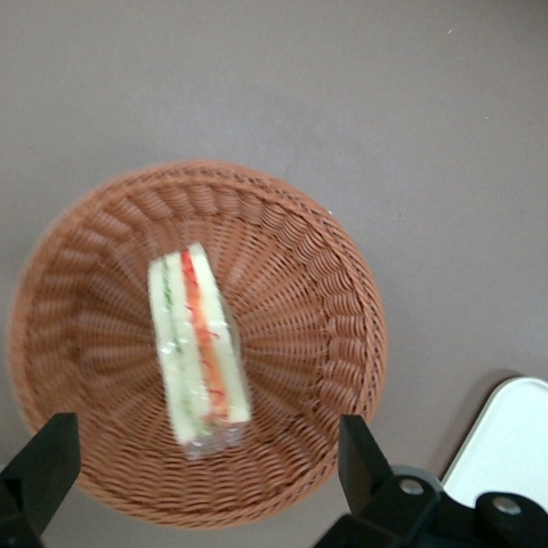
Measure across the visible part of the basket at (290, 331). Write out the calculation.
Real span ≈ 29.0 cm
Edge pixels: (76, 203), (321, 483)
Span in the image = sqrt((321 - 76)^2 + (483 - 203)^2) = 372 px
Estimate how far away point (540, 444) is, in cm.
41.5
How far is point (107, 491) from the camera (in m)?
0.356
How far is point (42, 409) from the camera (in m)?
0.351
